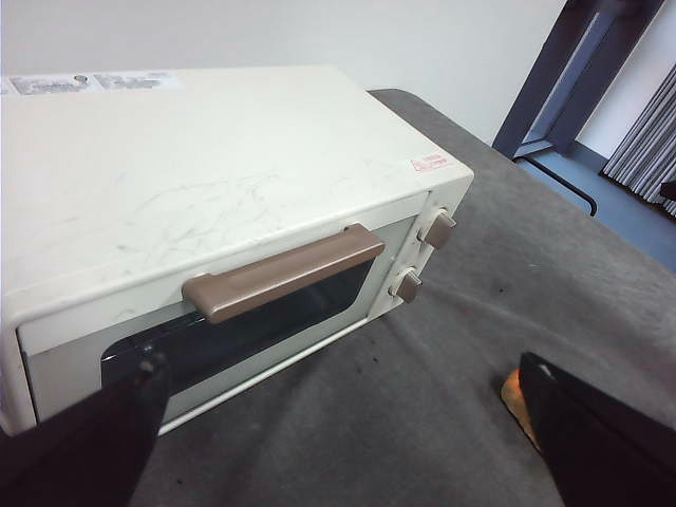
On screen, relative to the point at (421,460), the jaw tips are higher.
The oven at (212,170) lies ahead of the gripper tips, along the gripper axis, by 20.2 cm.
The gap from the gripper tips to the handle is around 16.0 cm.
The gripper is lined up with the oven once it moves 8.6 cm left and 1.3 cm up.
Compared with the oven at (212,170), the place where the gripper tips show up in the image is lower.
